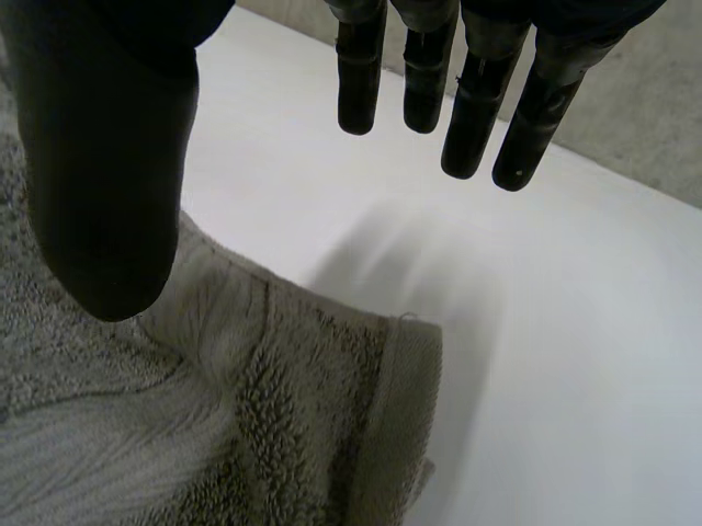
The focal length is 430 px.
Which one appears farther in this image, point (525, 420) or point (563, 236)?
point (563, 236)

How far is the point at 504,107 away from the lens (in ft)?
1.817

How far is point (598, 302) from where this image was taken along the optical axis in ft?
0.884

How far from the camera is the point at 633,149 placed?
517 mm

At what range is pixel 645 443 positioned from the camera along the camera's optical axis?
0.195 m

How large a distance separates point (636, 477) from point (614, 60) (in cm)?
47.6

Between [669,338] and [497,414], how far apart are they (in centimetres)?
15.9

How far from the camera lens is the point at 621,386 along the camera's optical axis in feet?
0.718

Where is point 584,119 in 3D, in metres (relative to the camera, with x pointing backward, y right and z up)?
(-0.525, 0.290, 0.171)

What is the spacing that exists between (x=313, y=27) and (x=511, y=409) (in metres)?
0.598

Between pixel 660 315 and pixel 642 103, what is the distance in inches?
12.99

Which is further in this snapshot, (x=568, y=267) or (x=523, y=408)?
(x=568, y=267)

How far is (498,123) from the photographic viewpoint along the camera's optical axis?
0.550m

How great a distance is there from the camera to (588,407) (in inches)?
7.94

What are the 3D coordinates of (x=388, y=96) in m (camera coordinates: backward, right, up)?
(-0.503, 0.049, 0.190)

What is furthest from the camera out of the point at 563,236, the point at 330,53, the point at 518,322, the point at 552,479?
the point at 330,53

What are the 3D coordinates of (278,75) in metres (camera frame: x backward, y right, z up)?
(-0.469, -0.075, 0.201)

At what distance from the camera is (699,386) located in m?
0.238

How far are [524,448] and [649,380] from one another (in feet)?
0.346

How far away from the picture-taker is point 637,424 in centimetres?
20.3

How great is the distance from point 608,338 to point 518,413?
98mm

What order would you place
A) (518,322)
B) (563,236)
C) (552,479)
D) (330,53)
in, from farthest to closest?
1. (330,53)
2. (563,236)
3. (518,322)
4. (552,479)
